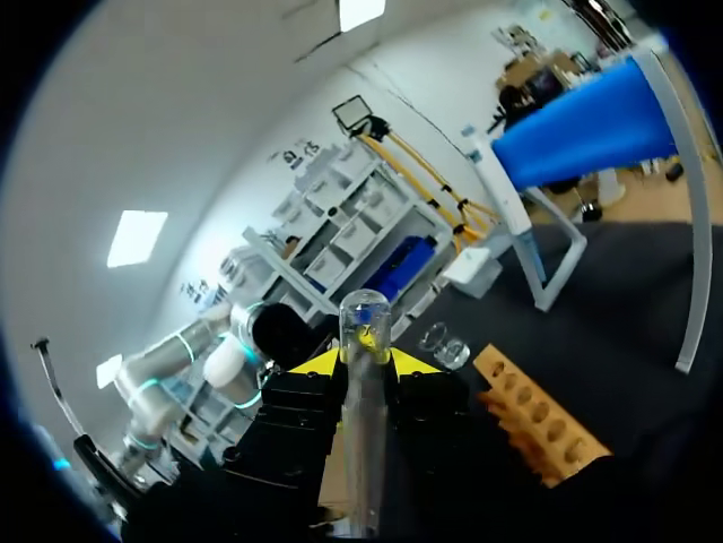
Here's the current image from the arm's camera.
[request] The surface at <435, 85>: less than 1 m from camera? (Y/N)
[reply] N
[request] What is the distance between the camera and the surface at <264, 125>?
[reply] 2.07 m
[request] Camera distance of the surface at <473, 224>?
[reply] 2.12 m
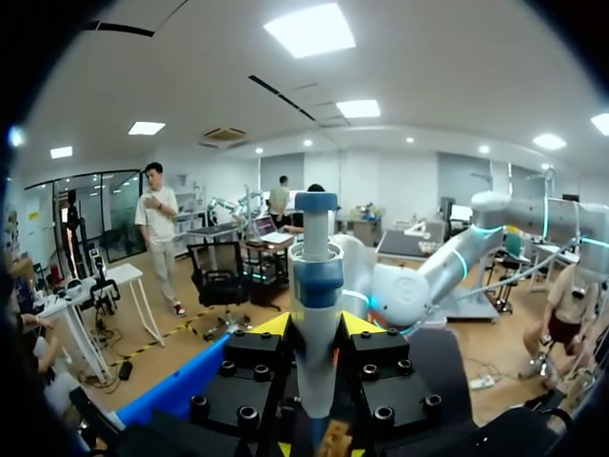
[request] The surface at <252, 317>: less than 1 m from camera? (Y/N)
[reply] N
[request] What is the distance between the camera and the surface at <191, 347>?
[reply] 1.38 m
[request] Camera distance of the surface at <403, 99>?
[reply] 2.12 m
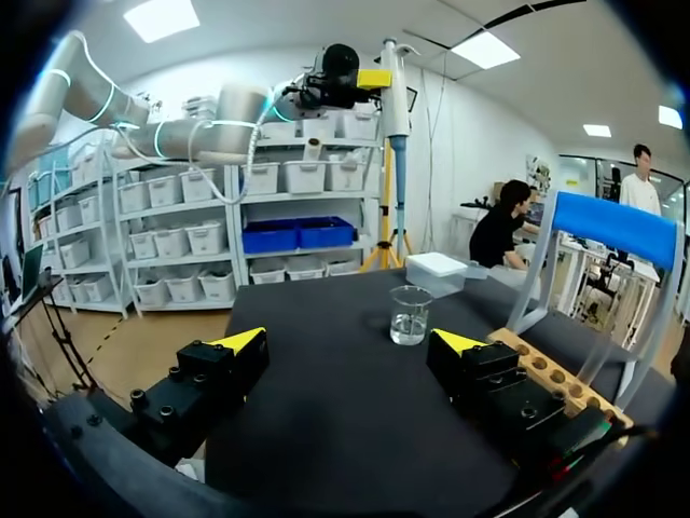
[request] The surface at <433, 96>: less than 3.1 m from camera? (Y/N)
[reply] Y
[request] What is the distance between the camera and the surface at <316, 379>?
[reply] 0.27 m
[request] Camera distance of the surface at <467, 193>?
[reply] 2.70 m
